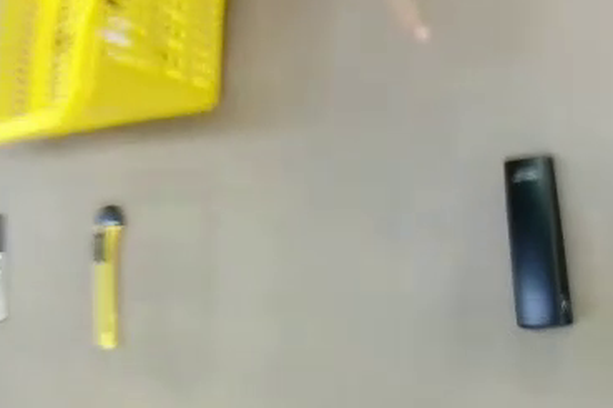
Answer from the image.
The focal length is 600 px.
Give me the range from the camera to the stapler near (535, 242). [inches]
Roughly 14.5 in.
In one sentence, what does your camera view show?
A slightly blurry view of a plain greyish surface with a yellow plastic basket at the upper left, a yellow box cutter below it, a dark elongated object that looks like a stapler on the right, and part of another item at the left edge.
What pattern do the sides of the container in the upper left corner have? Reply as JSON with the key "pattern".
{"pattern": "rows of small holes"}
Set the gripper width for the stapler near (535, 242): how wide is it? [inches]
Roughly 1.4 in.
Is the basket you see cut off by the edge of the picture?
Yes, it is.
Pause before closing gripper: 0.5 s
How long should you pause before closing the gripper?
0.5 s
